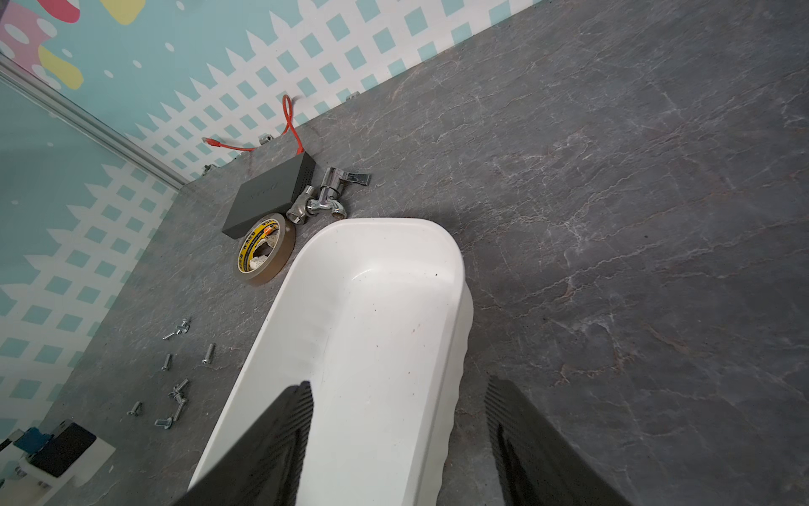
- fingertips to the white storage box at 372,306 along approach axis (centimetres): 16
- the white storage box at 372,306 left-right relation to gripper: left
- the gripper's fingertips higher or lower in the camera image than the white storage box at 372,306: lower
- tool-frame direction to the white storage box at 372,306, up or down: down
